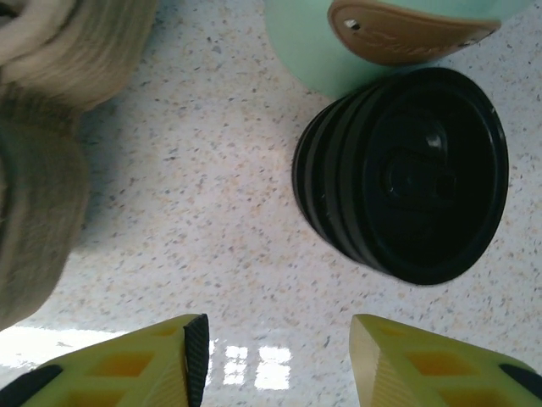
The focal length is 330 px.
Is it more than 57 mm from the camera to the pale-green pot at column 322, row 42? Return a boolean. true
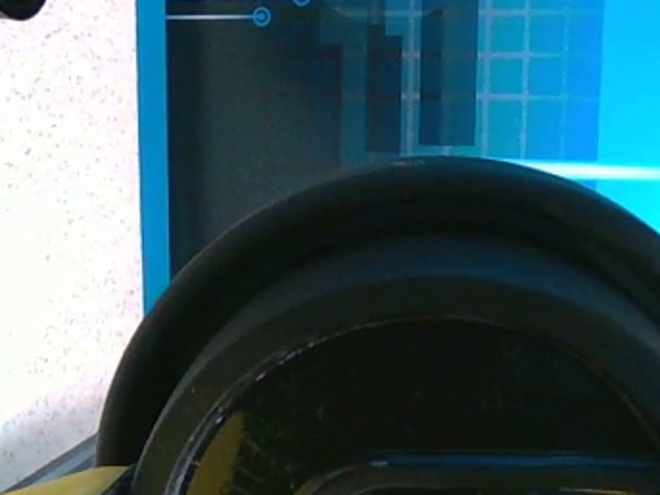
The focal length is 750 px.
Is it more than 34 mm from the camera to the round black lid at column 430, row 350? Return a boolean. true
